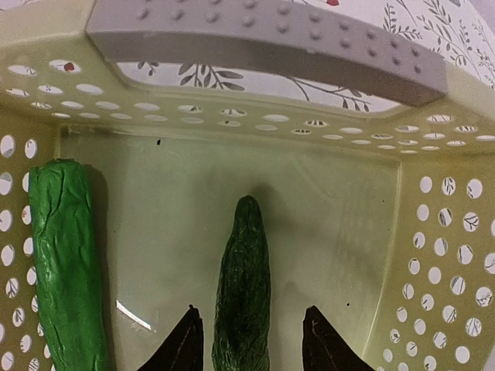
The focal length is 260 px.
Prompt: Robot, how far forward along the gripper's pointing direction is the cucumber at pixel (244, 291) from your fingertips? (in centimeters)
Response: 1.2 cm.

